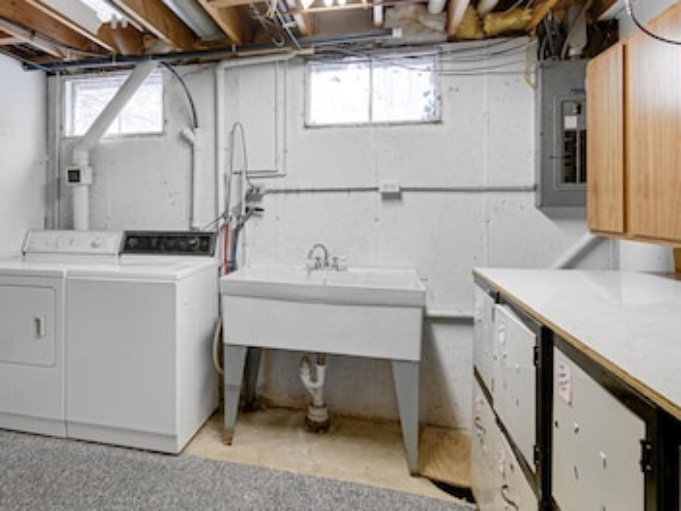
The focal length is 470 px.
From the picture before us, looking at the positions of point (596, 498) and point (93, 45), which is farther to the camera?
point (93, 45)

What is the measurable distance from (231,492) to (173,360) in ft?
2.12

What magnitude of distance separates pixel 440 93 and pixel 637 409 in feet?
7.51

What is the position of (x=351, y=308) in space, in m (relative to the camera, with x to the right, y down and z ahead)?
(0.02, 0.25, 2.46)

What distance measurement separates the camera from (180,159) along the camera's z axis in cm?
300

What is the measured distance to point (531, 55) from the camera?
283 cm

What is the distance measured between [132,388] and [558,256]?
2426 mm

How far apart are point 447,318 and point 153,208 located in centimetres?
199

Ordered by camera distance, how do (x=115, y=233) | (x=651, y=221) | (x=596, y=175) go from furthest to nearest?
(x=115, y=233), (x=596, y=175), (x=651, y=221)

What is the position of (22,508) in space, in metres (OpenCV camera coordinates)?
(-1.34, 1.06, 1.86)

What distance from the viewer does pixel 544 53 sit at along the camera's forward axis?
2.71 m

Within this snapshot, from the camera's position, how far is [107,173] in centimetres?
303

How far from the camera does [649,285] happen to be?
6.37 feet

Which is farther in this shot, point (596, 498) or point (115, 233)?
point (115, 233)

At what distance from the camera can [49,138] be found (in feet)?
10.0

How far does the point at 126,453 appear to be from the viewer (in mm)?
2364

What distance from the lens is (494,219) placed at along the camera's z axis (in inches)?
116

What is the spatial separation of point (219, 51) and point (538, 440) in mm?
2518

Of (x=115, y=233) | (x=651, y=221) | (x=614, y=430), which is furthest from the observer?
(x=115, y=233)

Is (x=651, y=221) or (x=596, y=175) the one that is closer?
(x=651, y=221)

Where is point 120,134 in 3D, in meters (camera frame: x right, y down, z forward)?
(-1.55, -0.85, 3.01)

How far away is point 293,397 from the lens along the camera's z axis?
10.2 ft

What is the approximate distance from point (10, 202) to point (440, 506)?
2972 mm
